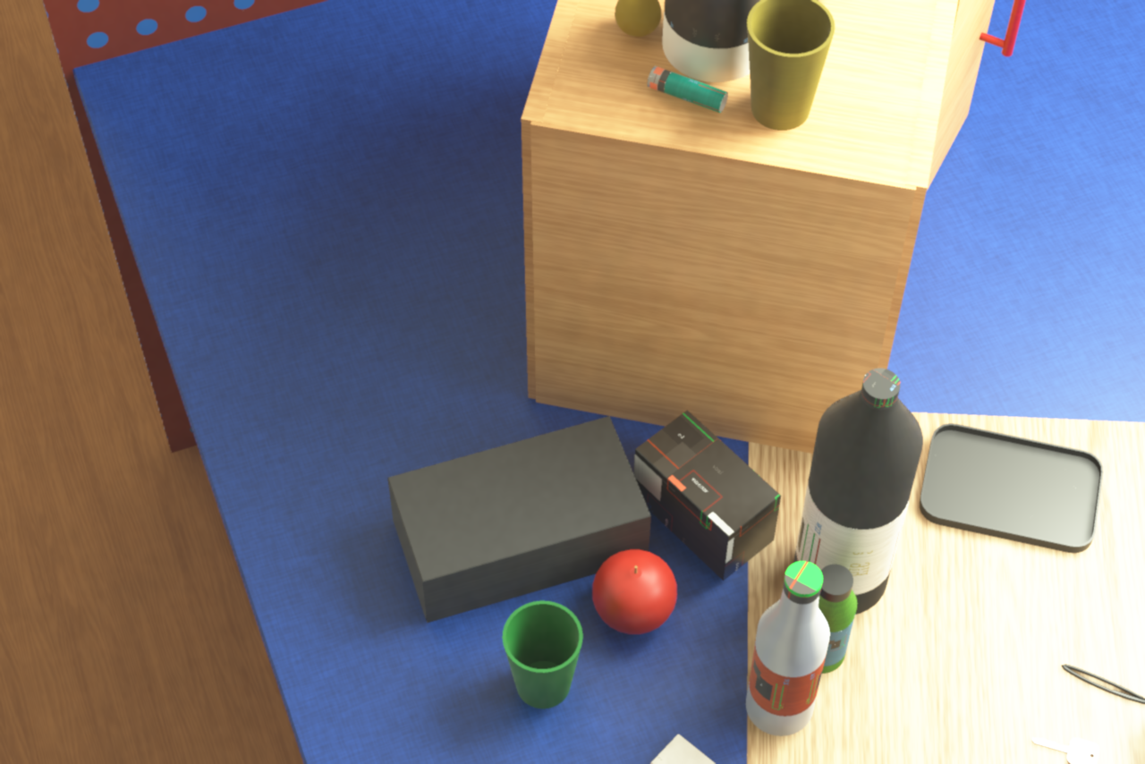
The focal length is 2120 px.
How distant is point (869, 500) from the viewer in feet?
5.79

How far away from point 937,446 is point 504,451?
1.386ft

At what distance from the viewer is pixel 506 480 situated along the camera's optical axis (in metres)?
1.92

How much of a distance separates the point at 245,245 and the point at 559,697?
24.01 inches

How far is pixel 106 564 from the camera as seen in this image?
9.339 feet

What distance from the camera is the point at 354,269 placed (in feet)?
7.08

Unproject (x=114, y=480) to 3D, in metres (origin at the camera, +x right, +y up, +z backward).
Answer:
(-0.630, -0.136, -2.920)

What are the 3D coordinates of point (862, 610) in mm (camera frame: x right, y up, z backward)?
(264, -208, -1932)

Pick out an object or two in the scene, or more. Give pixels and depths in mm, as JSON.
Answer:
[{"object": "ball", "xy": [638, 16], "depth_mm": 1754}, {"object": "bottle", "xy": [860, 485], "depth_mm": 1748}]

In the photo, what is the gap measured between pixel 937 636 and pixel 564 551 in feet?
1.14

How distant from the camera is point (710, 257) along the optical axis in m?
1.82

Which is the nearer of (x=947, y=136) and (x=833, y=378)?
(x=833, y=378)

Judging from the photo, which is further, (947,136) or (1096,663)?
(947,136)

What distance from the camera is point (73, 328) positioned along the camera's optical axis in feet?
10.06

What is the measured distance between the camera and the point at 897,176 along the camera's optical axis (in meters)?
1.70

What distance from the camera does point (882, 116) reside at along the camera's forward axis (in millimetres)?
1735

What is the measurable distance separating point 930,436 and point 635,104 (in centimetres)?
50.5

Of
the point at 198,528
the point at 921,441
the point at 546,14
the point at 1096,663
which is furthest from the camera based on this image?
the point at 198,528
